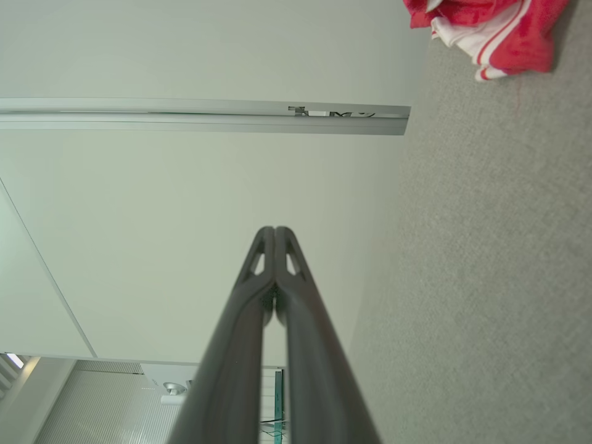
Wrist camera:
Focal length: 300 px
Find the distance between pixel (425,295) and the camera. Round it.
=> Approx. 30 cm
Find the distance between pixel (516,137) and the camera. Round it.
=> Approx. 19 cm
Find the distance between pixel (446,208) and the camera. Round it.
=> Approx. 27 cm
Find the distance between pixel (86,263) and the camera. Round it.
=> Approx. 91 cm
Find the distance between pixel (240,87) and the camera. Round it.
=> Approx. 62 cm
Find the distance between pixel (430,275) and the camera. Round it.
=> Approx. 29 cm
